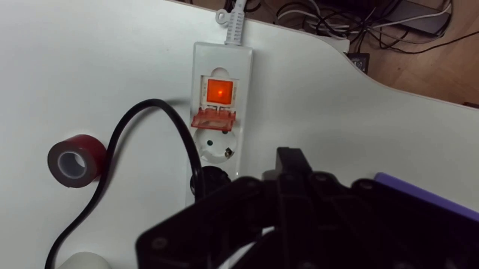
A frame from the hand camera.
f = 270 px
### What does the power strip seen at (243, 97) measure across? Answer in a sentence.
Side to side, the width of the power strip seen at (243, 97) is about 4.7 cm.

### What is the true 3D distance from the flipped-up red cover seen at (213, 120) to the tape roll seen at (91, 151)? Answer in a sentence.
The vector from the flipped-up red cover seen at (213, 120) to the tape roll seen at (91, 151) has a length of 14.0 cm.

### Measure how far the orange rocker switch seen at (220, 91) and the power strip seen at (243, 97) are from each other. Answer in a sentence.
The orange rocker switch seen at (220, 91) and the power strip seen at (243, 97) sit about 2.0 cm from each other.

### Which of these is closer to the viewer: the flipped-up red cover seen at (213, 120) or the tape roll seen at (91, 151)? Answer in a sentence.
Between the tape roll seen at (91, 151) and the flipped-up red cover seen at (213, 120), the nearer to the camera turns out to be the flipped-up red cover.

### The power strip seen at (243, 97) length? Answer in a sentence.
Tip to tip, the power strip seen at (243, 97) measures about 10.6 cm.

